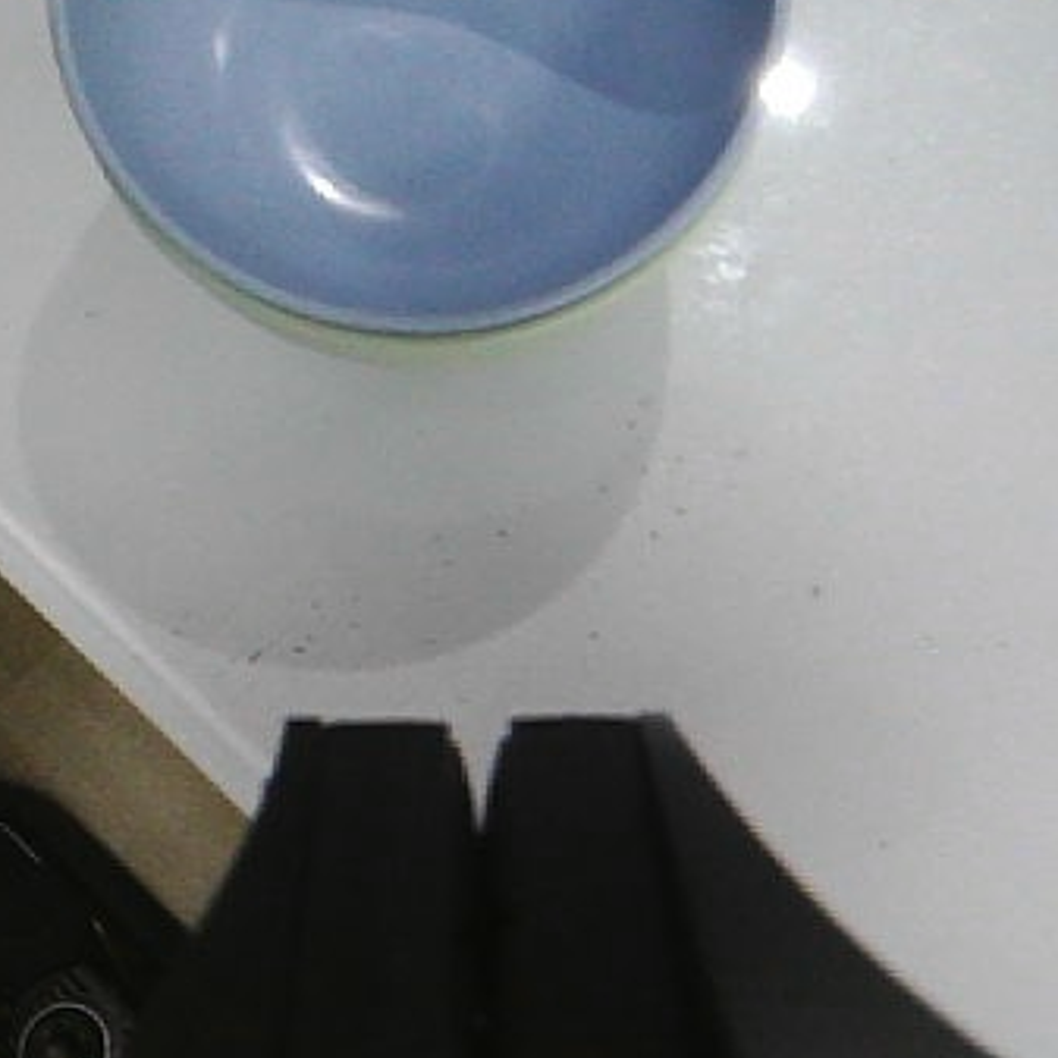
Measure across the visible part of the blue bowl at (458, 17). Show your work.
Physical size: about 13.2 cm
Opposite edges: (51, 17), (773, 17)
Apparent size = 773 - 51 = 722 px
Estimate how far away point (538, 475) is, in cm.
32.9
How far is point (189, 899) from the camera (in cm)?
99.7
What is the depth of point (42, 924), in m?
0.94
